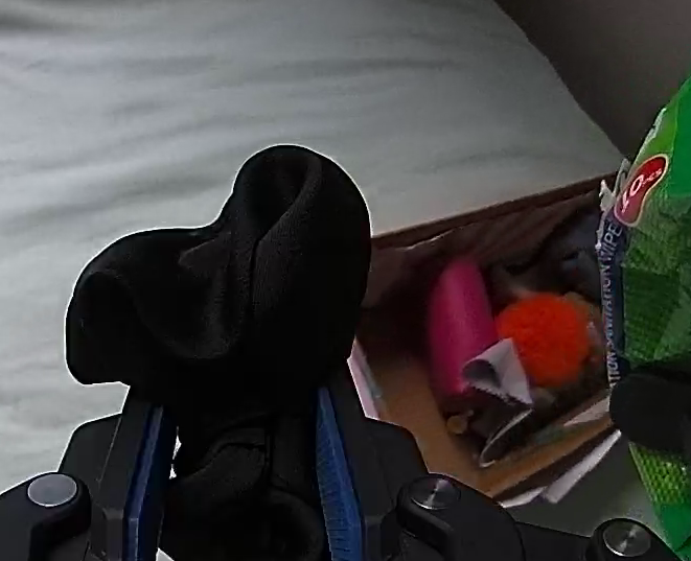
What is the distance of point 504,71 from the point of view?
2.208 ft

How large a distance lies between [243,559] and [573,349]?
386 mm

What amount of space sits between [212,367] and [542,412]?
396 mm

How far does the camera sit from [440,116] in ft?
1.996

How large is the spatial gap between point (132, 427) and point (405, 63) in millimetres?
592

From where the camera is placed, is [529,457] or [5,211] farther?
[5,211]

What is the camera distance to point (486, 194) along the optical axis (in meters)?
0.579

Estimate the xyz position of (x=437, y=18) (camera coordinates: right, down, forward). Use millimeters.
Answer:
(111, -290, 679)

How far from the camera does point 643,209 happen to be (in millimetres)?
158

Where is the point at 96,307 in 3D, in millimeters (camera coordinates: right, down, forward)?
(-40, 5, 99)

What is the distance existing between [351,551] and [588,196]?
466 mm

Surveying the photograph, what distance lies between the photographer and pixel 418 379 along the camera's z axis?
0.468 m

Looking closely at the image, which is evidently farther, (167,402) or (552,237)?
(552,237)

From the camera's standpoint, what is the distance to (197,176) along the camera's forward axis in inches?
19.45

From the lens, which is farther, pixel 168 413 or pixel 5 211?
pixel 5 211

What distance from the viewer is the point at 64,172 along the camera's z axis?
1.500 ft

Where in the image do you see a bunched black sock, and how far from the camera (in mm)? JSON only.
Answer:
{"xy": [233, 301], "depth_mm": 105}

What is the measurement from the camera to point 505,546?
76 mm
